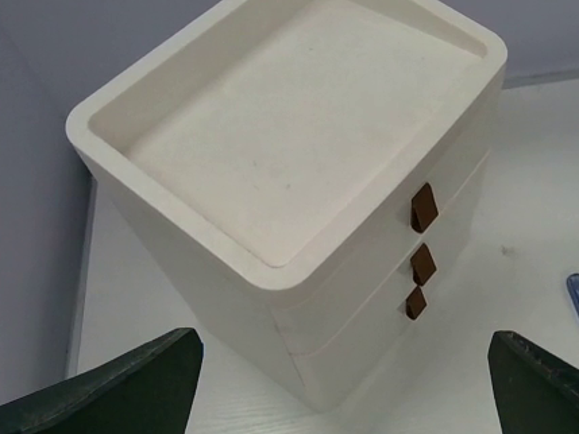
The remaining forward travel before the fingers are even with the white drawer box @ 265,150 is 0.216 m.
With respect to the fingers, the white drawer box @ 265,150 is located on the left.
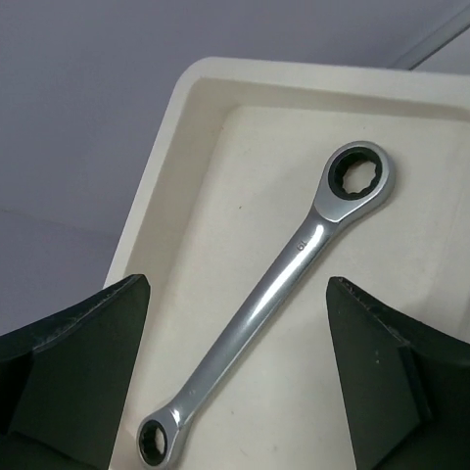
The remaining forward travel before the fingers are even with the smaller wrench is 0.054 m.
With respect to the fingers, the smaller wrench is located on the right.
